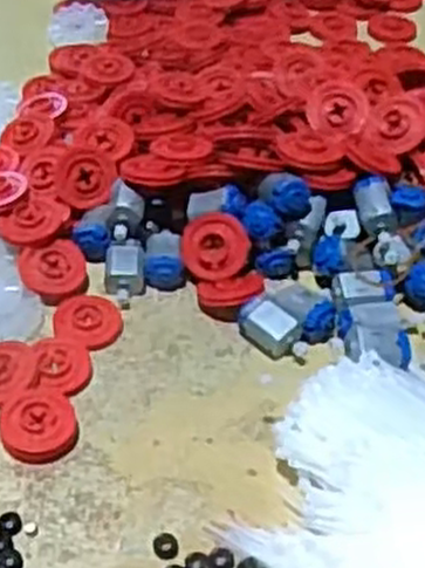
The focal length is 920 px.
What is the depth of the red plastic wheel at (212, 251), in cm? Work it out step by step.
Edge pixels: (180, 247), (251, 247)
Actual size ≈ 3.5 cm
Size in pixels = 251 - 180 = 71 px
Depth = focal length × actual size / size in pixels = 920 × 3.5 / 71 = 45.4 cm
